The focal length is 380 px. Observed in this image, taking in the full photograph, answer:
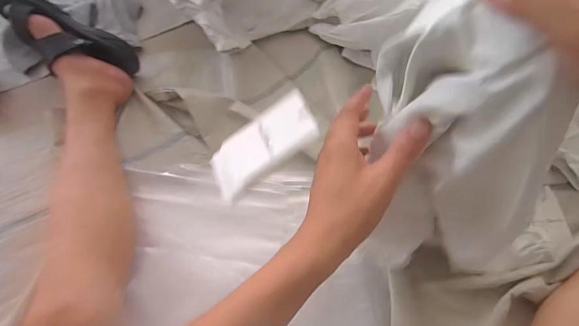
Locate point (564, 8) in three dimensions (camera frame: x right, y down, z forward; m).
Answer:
(0.150, -0.084, 0.209)

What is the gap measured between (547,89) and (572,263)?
57.6 cm

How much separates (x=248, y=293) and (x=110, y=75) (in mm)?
605

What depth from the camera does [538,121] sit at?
262mm

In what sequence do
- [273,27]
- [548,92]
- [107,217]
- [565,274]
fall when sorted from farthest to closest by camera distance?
1. [273,27]
2. [565,274]
3. [107,217]
4. [548,92]

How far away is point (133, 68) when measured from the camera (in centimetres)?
81.0

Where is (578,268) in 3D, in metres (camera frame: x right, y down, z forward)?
(0.495, 0.181, 0.658)

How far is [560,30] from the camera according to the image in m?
0.217

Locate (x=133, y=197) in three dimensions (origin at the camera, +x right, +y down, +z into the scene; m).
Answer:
(-0.280, 0.063, 0.693)

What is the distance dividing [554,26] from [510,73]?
1.54 inches

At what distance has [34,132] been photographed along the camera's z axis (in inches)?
29.28

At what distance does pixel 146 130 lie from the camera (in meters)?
0.787

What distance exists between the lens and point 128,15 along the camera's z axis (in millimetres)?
898

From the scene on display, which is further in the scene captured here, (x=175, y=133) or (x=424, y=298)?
(x=175, y=133)

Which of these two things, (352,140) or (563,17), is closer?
(563,17)

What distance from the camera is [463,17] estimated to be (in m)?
0.263

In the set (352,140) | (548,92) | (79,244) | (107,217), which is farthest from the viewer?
(107,217)

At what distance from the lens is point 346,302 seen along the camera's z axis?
0.672 meters

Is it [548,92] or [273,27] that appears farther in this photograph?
[273,27]

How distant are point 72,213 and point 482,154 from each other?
0.558 m

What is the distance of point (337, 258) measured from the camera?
12.70 inches

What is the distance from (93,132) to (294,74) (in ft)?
1.381

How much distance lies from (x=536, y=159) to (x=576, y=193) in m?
0.624
